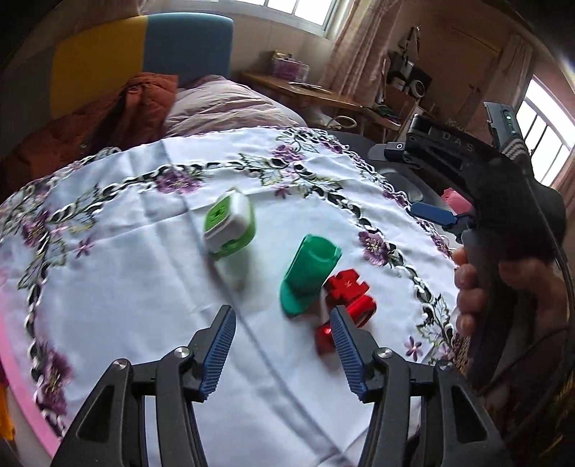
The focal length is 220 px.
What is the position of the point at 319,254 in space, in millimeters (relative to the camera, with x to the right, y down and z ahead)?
(30, 3, 180)

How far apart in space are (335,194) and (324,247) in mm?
189

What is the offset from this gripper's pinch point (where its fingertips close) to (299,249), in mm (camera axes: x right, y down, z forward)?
(14, -36, 51)

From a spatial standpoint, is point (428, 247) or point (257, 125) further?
point (257, 125)

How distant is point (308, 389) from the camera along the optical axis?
0.499 feet

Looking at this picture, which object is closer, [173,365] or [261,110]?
[173,365]

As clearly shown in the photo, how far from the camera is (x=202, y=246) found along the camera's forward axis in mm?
215

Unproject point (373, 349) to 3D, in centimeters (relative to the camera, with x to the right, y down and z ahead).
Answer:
(3.7, 4.0, 7.8)

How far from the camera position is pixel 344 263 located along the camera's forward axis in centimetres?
25.3

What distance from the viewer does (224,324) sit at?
0.098 meters

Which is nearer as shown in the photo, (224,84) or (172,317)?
(172,317)

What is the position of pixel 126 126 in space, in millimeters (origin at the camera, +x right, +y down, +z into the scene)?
(-387, -309, 381)

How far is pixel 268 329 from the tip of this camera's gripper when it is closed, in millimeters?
60

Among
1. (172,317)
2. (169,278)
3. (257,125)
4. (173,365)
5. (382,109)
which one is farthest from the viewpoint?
(382,109)

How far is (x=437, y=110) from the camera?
5.553 ft

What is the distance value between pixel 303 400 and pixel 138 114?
2.116ft

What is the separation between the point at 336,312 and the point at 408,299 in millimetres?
186

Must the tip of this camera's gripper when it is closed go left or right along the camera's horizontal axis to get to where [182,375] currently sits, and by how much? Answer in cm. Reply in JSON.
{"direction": "left", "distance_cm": 3.5}

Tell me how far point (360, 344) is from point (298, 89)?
106.5 centimetres

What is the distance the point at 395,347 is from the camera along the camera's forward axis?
19.2cm

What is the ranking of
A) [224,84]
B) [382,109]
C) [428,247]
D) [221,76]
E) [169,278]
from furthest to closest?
[382,109], [221,76], [224,84], [428,247], [169,278]

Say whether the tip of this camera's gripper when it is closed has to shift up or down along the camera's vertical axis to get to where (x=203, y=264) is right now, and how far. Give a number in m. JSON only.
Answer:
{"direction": "up", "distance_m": 0.022}

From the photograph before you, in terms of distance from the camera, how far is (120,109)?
0.362m

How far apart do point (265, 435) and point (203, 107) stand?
0.645m

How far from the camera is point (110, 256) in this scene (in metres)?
0.173

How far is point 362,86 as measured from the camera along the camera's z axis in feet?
3.994

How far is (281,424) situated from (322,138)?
0.552 m
